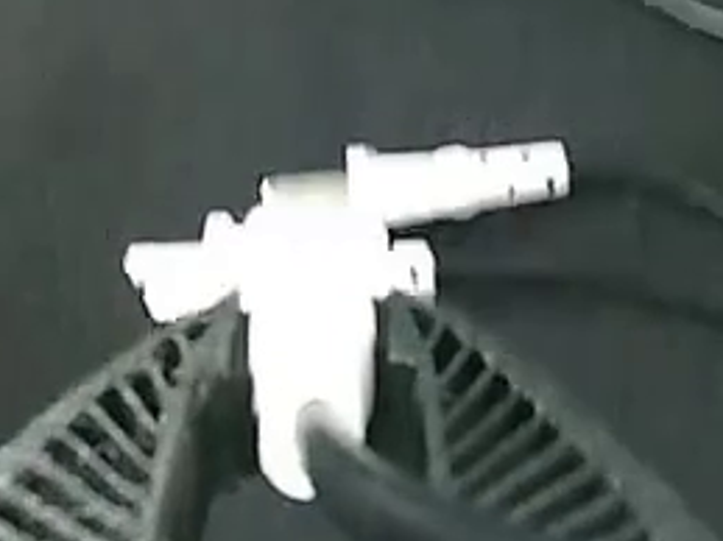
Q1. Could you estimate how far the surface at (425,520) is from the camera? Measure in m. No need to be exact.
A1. approx. 0.10 meters

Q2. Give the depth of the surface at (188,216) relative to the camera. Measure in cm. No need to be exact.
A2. approx. 25 centimeters

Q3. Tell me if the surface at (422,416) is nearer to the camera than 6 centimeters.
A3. no

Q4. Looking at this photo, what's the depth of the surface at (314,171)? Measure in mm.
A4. approx. 242 millimeters

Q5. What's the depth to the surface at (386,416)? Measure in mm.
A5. approx. 126 millimeters

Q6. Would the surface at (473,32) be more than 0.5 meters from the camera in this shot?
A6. no

